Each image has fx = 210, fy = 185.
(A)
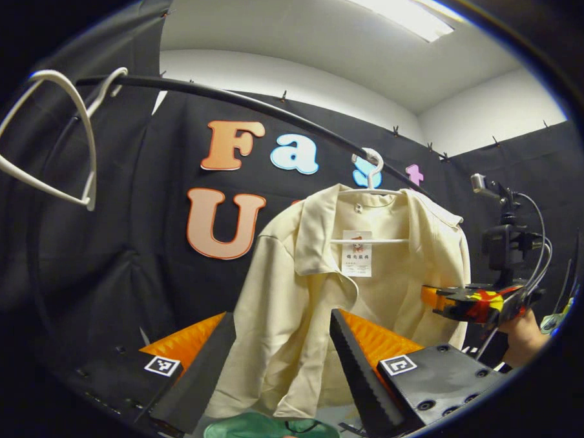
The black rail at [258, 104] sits 22.4 centimeters from the camera.
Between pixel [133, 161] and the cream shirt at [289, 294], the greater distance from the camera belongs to pixel [133, 161].
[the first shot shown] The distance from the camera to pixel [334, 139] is 30.8 centimeters.
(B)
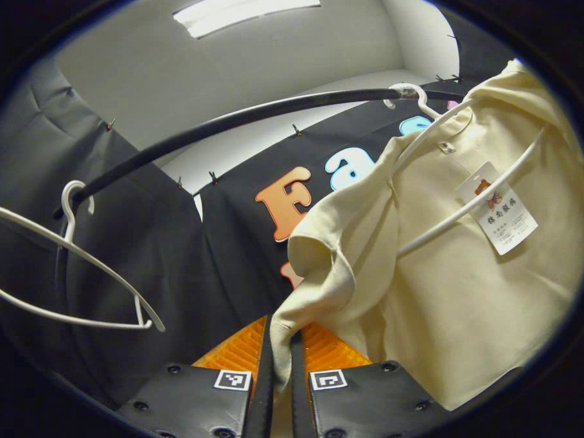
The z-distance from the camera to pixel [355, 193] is 13.0 centimeters.
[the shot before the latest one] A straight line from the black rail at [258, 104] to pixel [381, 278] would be 34.3 centimeters long.
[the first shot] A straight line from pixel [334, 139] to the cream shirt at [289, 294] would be 29.0 centimeters long.
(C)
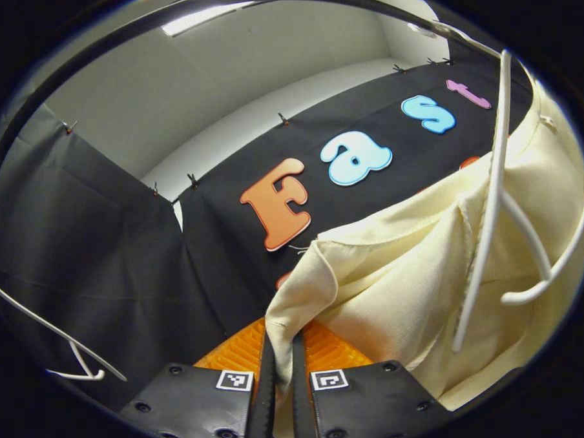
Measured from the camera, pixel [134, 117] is 107.3 centimeters away.
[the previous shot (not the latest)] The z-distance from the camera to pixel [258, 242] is 85.5 centimeters.
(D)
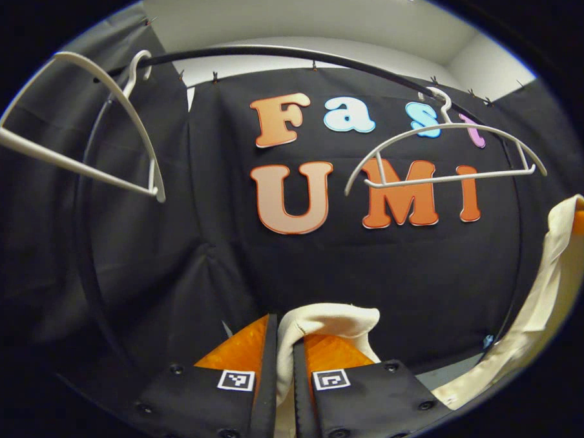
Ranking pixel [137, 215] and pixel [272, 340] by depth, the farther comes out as pixel [137, 215].
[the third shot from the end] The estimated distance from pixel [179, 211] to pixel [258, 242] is 42.4 centimeters.
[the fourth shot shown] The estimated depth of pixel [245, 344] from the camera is 9.1 centimeters.
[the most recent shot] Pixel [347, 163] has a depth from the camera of 74.4 centimeters.
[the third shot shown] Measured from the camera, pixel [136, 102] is 97.4 centimeters away.
